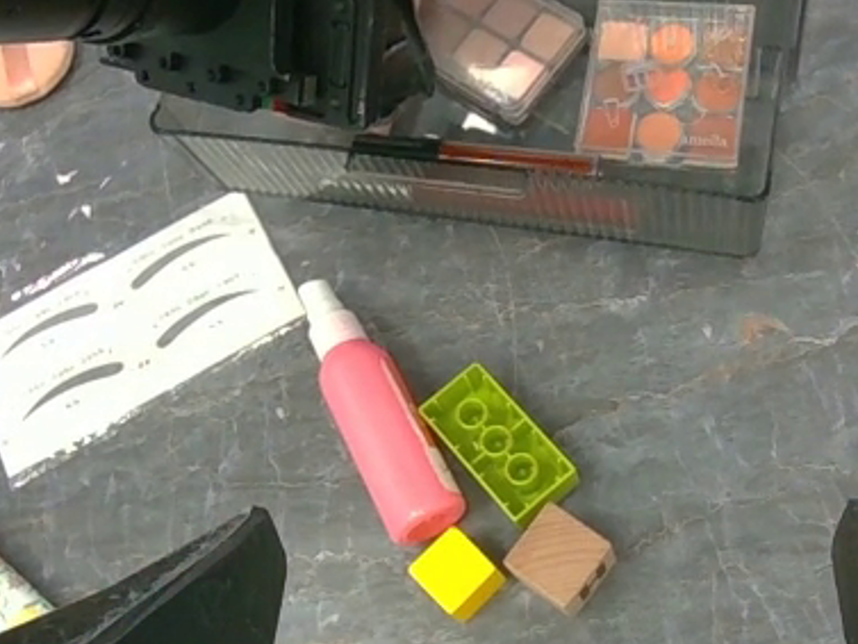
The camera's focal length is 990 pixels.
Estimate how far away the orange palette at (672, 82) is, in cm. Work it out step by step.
Real span ≈ 6.5 cm
Endpoints: (587, 76), (746, 88)
Apparent span = √((746 − 587)² + (88 − 76)²) = 159 px
Depth = focal length × real span / apparent span = 990 × 6.5 / 159 = 40.5 cm
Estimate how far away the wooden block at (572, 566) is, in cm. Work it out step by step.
Real span ≈ 3.3 cm
Endpoints: (526, 532), (597, 585)
Apparent span = √((597 − 526)² + (585 − 532)²) = 89 px
Depth = focal length × real span / apparent span = 990 × 3.3 / 89 = 36.7 cm
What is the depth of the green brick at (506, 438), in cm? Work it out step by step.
Real span ≈ 3.2 cm
Endpoints: (469, 472), (528, 419)
Apparent span = √((528 − 469)² + (472 − 419)²) = 79 px
Depth = focal length × real span / apparent span = 990 × 3.2 / 79 = 40.1 cm
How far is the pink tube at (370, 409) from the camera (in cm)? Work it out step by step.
Real span ≈ 3.1 cm
Endpoints: (338, 426), (405, 392)
Apparent span = √((405 − 338)² + (426 − 392)²) = 75 px
Depth = focal length × real span / apparent span = 990 × 3.1 / 75 = 40.9 cm
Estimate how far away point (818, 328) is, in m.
0.420
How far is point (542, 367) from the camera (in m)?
0.428
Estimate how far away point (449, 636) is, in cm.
39.3
